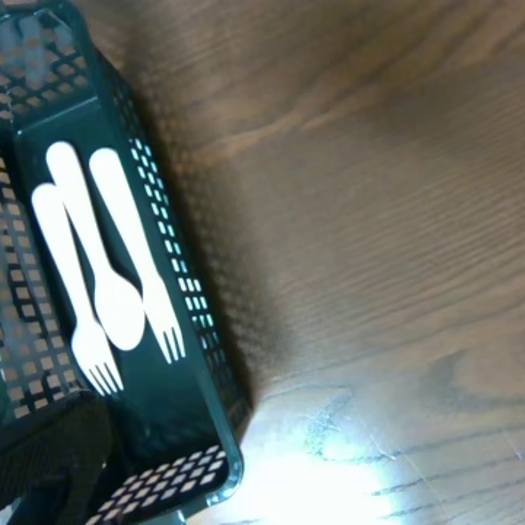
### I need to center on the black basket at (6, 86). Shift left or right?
left

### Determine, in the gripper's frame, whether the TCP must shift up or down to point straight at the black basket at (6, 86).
up

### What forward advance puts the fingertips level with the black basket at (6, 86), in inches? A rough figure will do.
about 10 inches

